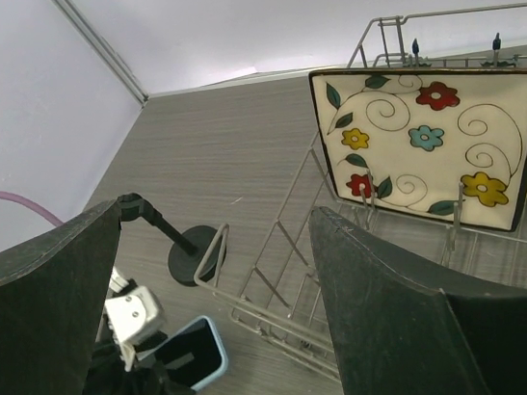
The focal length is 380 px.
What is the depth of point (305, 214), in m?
0.615
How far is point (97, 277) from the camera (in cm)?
12.6
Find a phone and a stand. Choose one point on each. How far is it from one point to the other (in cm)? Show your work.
Phone: pixel (194, 356), depth: about 46.8 cm
Stand: pixel (190, 248), depth: about 64.2 cm
Offset across the image: about 10.3 cm
Depth offset = 64.2 - 46.8 = 17.4 cm
Total distance = sqrt(offset across the image^2 + depth offset^2) = sqrt(10.3^2 + 17.4^2) = 20.2 cm
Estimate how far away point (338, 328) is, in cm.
11.5
